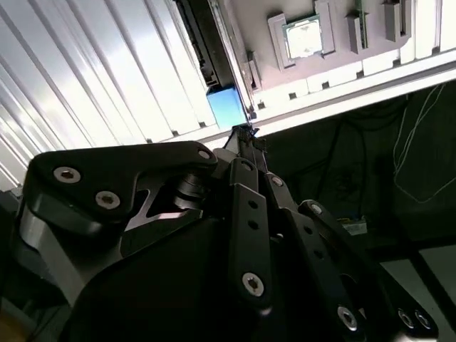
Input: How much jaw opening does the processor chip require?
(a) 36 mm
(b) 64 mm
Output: a
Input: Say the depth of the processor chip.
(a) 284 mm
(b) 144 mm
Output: a
